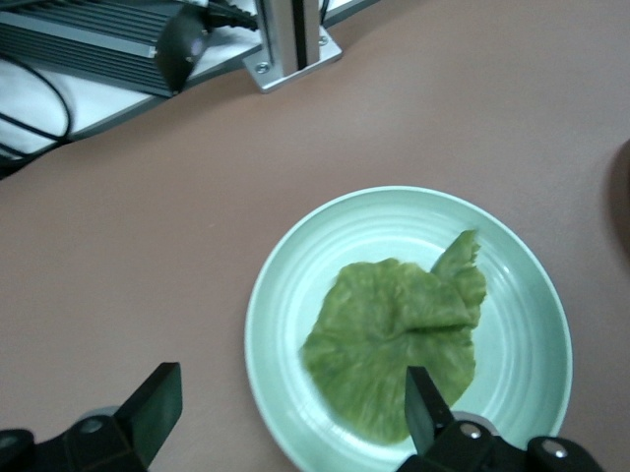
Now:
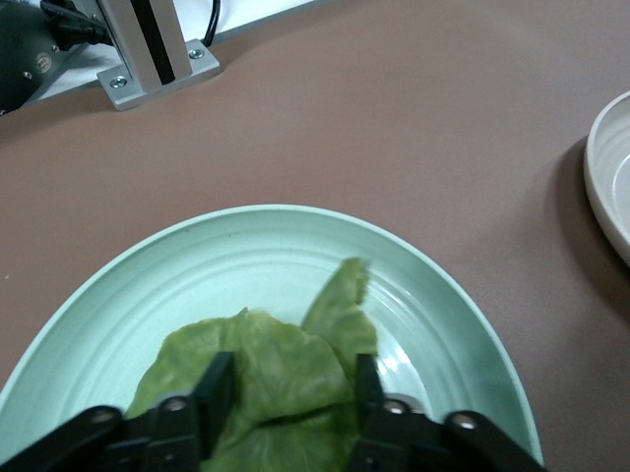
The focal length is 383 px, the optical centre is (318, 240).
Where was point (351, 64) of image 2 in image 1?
[450, 52]
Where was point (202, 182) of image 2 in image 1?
[336, 158]
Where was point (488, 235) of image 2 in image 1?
[552, 212]
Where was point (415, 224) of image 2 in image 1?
[497, 200]
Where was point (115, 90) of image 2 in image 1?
[261, 76]
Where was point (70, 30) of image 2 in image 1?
[216, 17]
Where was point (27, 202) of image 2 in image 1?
[210, 168]
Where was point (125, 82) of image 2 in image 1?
[267, 67]
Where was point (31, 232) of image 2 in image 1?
[218, 192]
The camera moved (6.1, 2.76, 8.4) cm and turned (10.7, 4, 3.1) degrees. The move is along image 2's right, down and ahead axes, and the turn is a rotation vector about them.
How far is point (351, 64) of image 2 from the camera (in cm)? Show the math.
In image 1: (450, 52)
Lens distortion: small
With the camera's turn undone = (450, 52) rotated by (-10.7, -4, -3.1) degrees = (405, 131)
Disparity in y = 131 - 64 = 67 px
Pixels from centre = 131 - 240 = -109 px
Depth = (focal length · move down - pixels from centre · move ahead) / disparity = (383 · 2.76 - (-109) · 8.4) / 67 = (1057.08 - (-915.6)) / 67 = 1972.68 / 67 = 29.4 cm
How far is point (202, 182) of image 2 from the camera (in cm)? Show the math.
In image 1: (336, 158)
Lens distortion: small
With the camera's turn undone = (336, 158) rotated by (-10.7, -4, -3.1) degrees = (307, 231)
Disparity in x = 307 - 202 = 105 px
Pixels from centre = 307 - 318 = -11 px
Depth = (focal length · move right - pixels from centre · move ahead) / disparity = (383 · 6.1 - (-11) · 8.4) / 105 = (2336.3 - (-92.4)) / 105 = 2428.7 / 105 = 23.1 cm
